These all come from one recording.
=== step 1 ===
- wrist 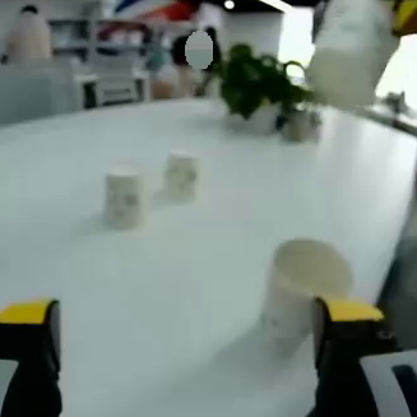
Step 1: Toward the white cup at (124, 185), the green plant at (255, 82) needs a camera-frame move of 313 mm to the left, 323 mm down and 415 mm back.
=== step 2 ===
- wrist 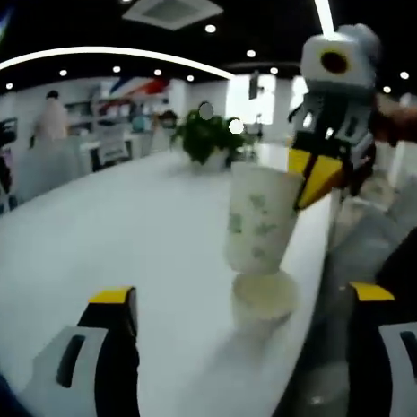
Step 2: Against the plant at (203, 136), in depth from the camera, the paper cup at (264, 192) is closer.
